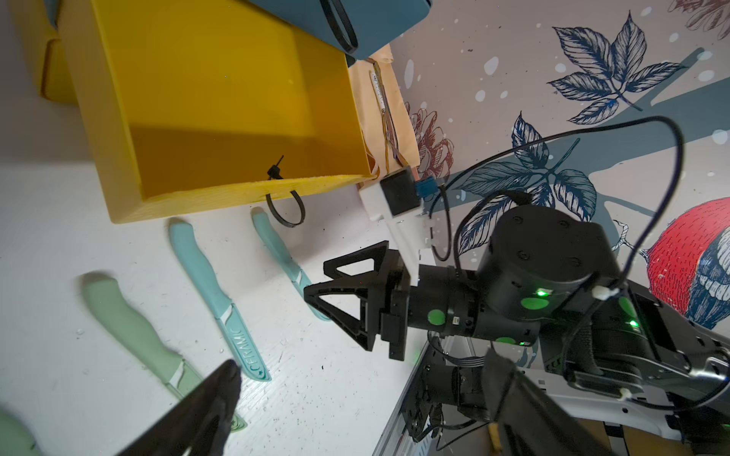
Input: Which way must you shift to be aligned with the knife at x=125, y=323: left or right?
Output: Left.
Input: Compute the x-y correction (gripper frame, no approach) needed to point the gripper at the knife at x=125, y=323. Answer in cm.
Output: Left by 17.5 centimetres / down by 5.9 centimetres.
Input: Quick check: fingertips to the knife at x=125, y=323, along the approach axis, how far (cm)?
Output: 7.4 centimetres.
